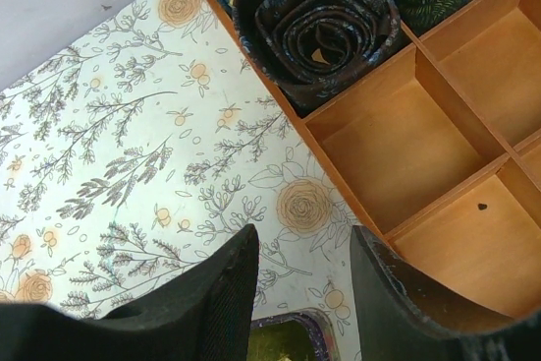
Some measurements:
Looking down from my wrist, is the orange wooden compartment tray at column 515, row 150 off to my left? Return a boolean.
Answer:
false
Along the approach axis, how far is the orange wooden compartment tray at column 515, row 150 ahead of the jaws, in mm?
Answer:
79
